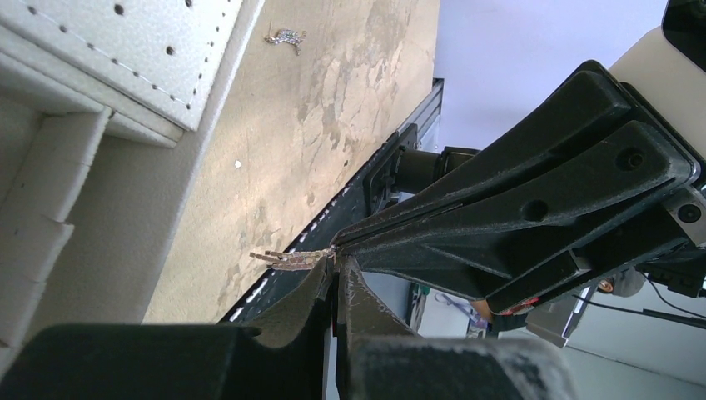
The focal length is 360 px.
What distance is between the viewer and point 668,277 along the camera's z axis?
223mm

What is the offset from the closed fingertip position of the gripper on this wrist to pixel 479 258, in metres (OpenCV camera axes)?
(0.060, -0.001, 0.007)

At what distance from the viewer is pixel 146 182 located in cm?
8.6

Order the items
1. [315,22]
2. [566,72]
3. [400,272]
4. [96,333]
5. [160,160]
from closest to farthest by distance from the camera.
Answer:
[96,333] → [160,160] → [400,272] → [315,22] → [566,72]

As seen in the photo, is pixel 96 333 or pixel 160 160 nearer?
pixel 96 333

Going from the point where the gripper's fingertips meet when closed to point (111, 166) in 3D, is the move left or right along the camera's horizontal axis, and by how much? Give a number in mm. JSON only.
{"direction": "left", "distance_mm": 53}

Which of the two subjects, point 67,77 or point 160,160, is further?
point 160,160

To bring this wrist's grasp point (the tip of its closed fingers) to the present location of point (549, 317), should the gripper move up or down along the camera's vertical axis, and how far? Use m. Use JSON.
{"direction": "down", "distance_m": 0.199}

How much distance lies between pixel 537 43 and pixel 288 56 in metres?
0.536

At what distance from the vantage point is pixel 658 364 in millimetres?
2643

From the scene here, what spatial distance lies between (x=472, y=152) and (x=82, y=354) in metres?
0.465

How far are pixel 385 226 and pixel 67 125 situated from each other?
107mm

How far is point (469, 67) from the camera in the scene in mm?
681

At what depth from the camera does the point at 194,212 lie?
0.203 m

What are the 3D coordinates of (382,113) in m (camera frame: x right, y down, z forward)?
(0.031, -0.114, 0.455)

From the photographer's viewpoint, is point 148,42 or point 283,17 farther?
point 283,17

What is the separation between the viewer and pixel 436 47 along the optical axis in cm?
68.8

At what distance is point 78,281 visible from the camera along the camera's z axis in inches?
3.14

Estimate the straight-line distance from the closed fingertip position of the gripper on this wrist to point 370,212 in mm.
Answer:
314

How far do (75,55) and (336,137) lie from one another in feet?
0.957

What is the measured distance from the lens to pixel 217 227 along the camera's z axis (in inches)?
8.77

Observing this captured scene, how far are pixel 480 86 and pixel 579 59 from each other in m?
0.165

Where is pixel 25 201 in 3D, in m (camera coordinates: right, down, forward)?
(-0.069, 0.000, 0.073)

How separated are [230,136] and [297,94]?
0.076 metres

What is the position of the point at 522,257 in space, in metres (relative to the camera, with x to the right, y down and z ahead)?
(0.071, 0.024, 0.154)

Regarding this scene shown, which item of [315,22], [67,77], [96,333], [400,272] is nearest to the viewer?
[96,333]

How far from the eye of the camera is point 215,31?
0.089m
